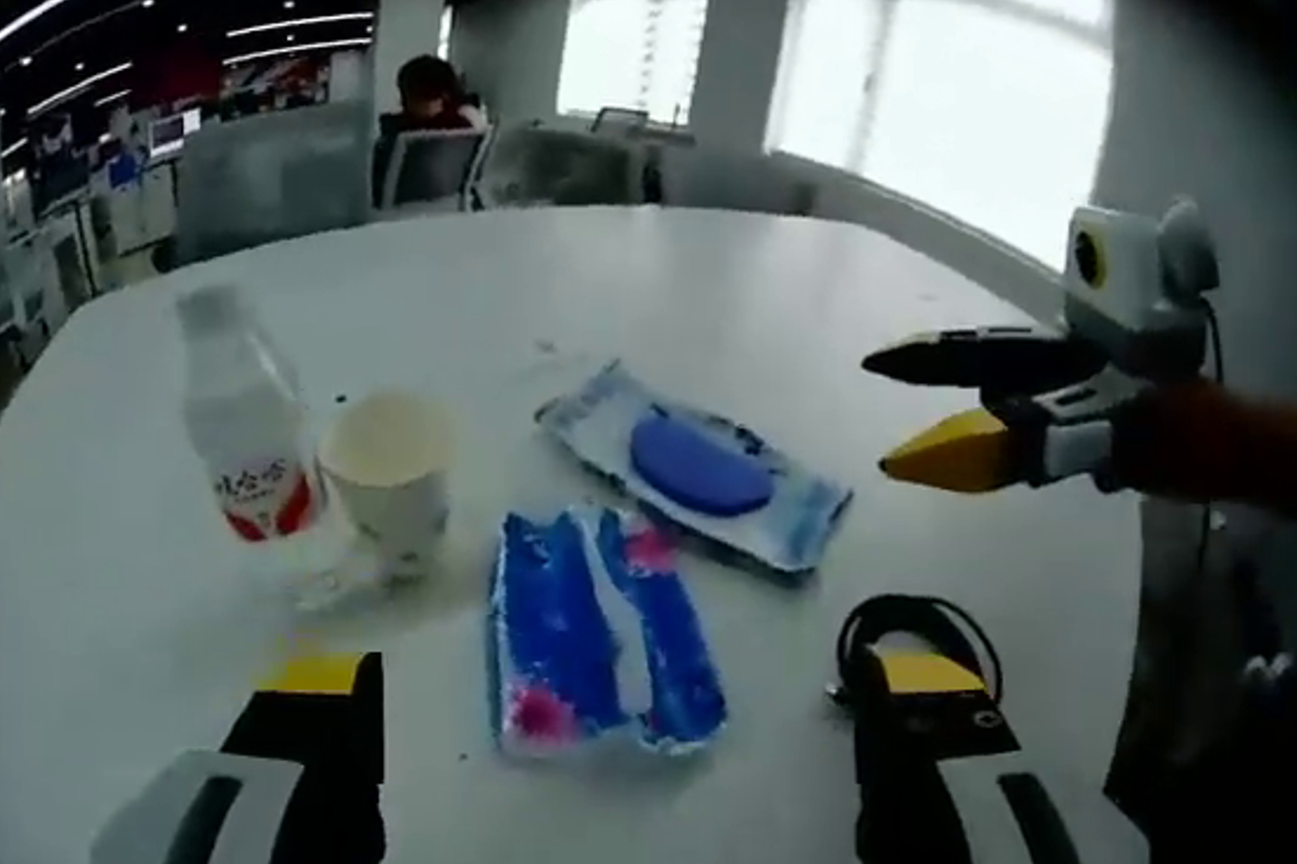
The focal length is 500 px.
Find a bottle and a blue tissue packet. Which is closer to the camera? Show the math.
Bottle: at (243, 410), depth ≈ 14.8 cm
Blue tissue packet: at (782, 535), depth ≈ 30.3 cm
Compare the depths: 14.8 < 30.3
Closer: bottle
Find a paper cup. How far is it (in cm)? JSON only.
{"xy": [389, 448], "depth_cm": 21.6}
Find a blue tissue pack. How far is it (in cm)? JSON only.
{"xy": [594, 629], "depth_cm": 21.9}
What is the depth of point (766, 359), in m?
0.501
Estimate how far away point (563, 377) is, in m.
0.424
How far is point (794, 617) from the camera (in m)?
0.259
